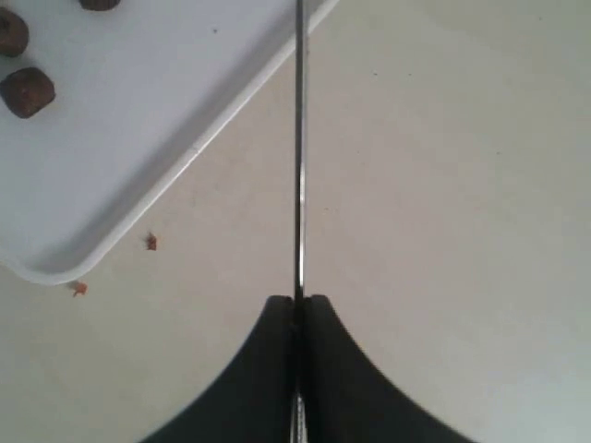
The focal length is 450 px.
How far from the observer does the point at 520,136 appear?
0.282 metres

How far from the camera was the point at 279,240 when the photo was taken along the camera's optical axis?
0.892 feet

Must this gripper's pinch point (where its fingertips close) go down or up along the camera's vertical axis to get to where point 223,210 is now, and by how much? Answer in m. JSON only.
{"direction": "up", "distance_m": 0.029}

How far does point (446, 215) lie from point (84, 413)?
24.3cm

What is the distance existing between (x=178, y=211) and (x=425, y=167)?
5.92 inches

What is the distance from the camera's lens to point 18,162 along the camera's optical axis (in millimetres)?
257

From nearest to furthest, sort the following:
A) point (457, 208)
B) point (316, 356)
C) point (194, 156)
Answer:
point (316, 356), point (194, 156), point (457, 208)

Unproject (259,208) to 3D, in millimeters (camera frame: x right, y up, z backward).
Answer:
(-20, -3, -270)

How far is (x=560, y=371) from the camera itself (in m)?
0.287

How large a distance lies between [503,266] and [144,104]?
0.236 metres

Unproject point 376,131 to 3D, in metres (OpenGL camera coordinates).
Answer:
(0.050, 0.044, -0.275)

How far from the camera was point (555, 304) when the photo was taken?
286mm

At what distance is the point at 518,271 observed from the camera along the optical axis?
11.18 inches

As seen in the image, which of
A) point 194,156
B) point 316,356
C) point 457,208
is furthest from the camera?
point 457,208

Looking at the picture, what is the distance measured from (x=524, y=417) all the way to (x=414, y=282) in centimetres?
11.0

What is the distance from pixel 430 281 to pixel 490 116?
10.8cm

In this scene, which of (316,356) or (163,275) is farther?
(163,275)

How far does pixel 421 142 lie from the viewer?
277mm

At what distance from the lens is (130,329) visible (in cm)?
26.6

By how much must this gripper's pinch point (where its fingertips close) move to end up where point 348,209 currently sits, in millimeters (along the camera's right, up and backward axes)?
(32, 30, -155)

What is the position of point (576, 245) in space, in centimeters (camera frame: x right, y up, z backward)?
(17.6, -2.6, -28.6)

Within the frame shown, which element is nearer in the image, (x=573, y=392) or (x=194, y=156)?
(x=194, y=156)

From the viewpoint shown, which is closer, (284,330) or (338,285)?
(284,330)

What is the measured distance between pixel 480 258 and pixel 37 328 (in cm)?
26.5

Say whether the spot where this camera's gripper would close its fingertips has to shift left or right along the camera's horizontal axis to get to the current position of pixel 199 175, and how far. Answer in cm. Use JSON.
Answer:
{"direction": "left", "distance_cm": 5.7}

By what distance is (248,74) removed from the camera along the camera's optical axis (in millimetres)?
263

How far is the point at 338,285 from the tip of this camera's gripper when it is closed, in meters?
0.158
